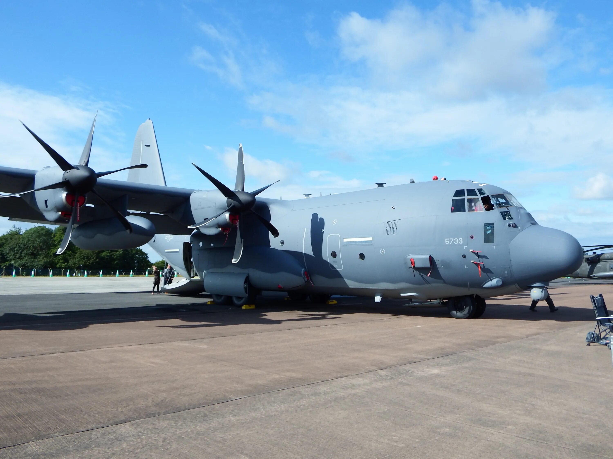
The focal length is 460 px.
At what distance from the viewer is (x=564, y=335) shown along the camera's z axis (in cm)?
1048

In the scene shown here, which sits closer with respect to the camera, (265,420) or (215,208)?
(265,420)

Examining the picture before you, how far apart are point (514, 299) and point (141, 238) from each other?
57.3ft

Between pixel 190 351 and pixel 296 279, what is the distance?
726 centimetres

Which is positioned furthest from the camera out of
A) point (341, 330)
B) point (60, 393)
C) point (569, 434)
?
point (341, 330)

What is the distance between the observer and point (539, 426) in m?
4.66

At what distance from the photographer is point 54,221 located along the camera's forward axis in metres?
12.8

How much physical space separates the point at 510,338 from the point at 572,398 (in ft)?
15.0

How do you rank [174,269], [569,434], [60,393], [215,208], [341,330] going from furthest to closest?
[174,269]
[215,208]
[341,330]
[60,393]
[569,434]

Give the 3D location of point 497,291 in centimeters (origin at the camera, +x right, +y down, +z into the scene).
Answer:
(511, 167, 1231)

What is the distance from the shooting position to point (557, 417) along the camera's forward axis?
16.2ft

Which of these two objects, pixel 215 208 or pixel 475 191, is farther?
pixel 215 208

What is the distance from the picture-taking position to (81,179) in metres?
11.8

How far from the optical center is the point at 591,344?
9312 millimetres

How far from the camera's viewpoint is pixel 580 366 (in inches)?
292

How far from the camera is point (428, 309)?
16656 mm

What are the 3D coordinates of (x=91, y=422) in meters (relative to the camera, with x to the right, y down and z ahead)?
(-2.17, 1.96, 4.64)

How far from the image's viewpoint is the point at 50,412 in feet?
16.2

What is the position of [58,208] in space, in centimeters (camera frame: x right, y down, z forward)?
(-657, -56, 1217)

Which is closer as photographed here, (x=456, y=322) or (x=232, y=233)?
(x=456, y=322)

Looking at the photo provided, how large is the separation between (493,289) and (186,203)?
1027 centimetres

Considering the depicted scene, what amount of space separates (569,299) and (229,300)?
15.8m

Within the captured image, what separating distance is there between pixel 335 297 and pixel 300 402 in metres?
18.2
